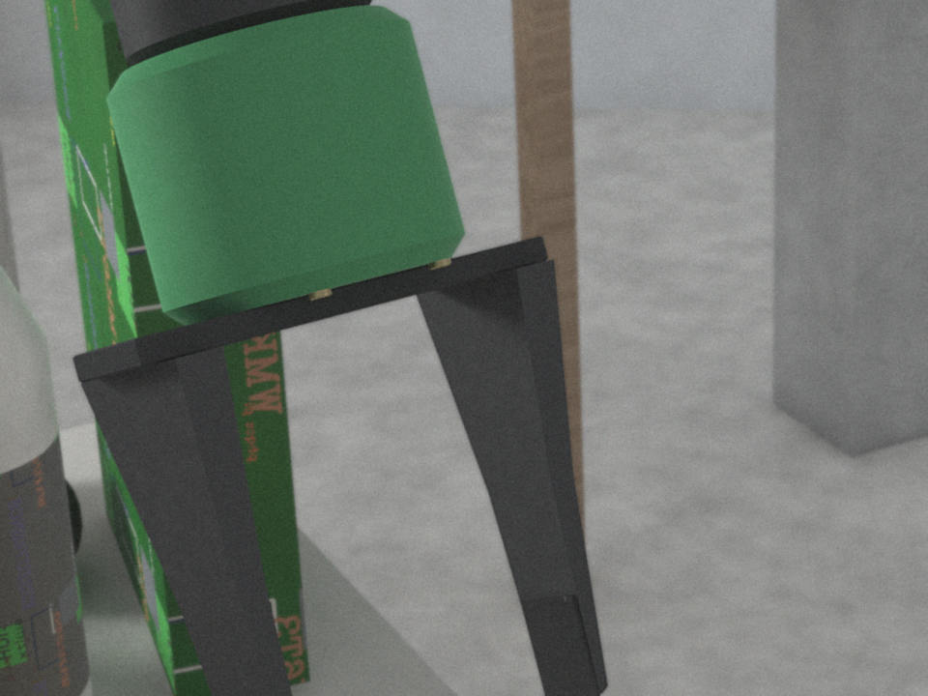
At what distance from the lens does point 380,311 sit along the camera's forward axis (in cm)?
324.6

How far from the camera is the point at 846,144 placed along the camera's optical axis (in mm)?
2668

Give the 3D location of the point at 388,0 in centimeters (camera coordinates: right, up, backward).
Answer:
(-12.0, 55.1, -391.6)

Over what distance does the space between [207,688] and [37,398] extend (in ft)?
0.589

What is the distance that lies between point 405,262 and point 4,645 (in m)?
0.473

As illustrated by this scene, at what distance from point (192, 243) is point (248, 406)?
483mm

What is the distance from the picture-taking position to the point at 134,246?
952mm

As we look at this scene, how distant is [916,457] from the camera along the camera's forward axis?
110.42 inches

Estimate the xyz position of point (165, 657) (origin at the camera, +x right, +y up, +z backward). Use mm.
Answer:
(-127, -132, -1052)

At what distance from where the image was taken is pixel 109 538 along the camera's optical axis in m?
1.177

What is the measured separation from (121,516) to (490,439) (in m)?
0.586

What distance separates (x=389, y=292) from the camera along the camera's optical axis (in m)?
0.538

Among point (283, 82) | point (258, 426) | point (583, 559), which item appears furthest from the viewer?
point (258, 426)

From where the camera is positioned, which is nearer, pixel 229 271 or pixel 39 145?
pixel 229 271

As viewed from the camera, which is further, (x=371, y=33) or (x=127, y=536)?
(x=127, y=536)

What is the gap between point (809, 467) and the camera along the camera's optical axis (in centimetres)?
279.5

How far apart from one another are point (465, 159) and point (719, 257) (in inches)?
21.60

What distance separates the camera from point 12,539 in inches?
36.50

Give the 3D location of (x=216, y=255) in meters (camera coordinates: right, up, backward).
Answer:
(-0.051, 0.019, -0.511)

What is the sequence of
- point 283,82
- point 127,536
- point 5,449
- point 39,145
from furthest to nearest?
point 39,145, point 127,536, point 5,449, point 283,82

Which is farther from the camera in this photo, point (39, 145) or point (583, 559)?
point (39, 145)

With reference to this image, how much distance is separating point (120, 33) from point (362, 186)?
0.067m

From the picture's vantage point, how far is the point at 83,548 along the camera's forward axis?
117.0 centimetres
